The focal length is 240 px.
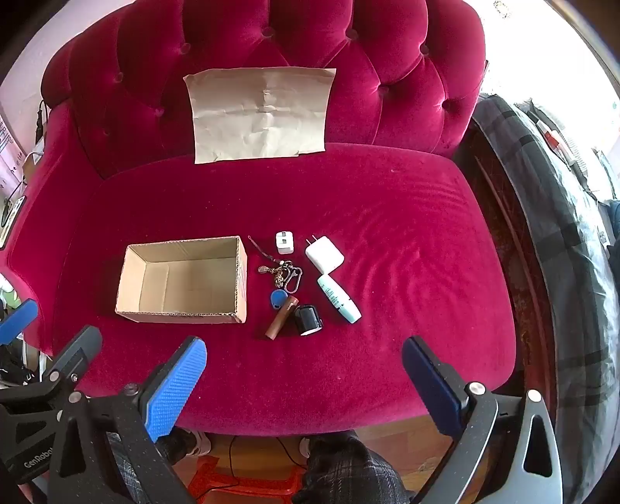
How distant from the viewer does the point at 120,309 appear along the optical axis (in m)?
0.29

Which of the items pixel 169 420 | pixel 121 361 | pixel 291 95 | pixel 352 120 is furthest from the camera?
pixel 352 120

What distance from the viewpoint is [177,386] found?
0.08m

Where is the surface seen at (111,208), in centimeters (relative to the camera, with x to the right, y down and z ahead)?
(-48.0, -14.8, 42.4)

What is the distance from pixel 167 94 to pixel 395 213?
1.876ft

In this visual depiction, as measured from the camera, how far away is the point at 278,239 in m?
0.38

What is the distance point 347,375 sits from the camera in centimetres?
33.1

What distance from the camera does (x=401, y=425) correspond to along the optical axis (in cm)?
63.9

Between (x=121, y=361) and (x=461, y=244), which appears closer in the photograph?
(x=121, y=361)

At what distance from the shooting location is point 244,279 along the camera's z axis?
14.16 inches

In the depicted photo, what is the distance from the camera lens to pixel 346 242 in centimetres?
41.1

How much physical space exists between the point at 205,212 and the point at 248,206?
0.286 feet

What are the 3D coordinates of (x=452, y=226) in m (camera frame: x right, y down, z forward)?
(0.314, -0.092, 0.438)

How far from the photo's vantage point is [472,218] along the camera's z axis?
17.70 inches

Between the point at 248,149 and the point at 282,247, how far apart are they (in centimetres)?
27.3

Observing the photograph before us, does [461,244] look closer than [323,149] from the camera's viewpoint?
Yes

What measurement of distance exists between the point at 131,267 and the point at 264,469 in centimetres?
68.7

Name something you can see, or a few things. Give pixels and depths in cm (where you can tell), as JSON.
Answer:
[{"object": "key ring", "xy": [285, 277]}, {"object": "small white plug", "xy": [285, 242], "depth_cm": 37.3}, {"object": "black block", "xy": [307, 319], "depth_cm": 32.8}, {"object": "bigger white charger", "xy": [324, 254], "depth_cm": 37.3}, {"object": "brown tube", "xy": [281, 316], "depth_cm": 34.8}]
